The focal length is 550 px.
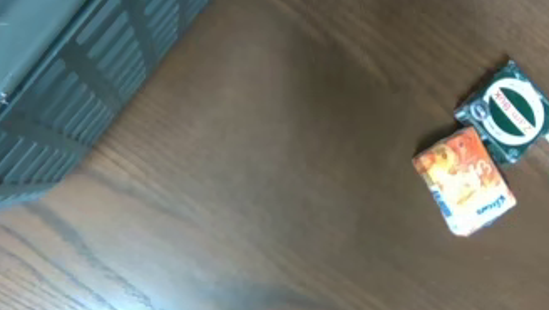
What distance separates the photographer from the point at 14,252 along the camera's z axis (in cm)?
41.6

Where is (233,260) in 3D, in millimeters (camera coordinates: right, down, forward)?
(-31, 82, 429)

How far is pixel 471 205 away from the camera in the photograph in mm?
419

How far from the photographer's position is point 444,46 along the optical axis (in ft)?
1.524

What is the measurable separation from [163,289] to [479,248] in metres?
0.259

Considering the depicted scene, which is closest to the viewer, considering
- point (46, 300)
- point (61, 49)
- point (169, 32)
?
point (61, 49)

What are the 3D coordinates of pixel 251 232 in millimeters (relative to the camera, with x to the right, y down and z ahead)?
(-17, 61, 432)

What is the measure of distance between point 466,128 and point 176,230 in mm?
243

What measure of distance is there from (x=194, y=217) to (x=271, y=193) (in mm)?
63

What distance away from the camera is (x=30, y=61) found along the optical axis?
0.601ft

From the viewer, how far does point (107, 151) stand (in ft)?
1.410

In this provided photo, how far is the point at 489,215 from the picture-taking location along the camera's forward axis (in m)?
0.422

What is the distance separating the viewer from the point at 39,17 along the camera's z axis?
0.185 m

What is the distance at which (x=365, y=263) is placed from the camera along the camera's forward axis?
437 mm

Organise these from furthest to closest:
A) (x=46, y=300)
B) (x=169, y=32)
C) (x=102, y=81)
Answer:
(x=46, y=300), (x=169, y=32), (x=102, y=81)

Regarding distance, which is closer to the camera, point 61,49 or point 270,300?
point 61,49

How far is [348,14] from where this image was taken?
0.460m

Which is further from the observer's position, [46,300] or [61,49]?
[46,300]

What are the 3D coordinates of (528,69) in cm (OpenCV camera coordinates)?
(22.6, -7.6, 46.9)

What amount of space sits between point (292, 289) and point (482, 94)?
0.728 feet

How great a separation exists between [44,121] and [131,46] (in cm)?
6.7

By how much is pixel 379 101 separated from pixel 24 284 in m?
0.310

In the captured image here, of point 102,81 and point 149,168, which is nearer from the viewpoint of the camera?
point 102,81
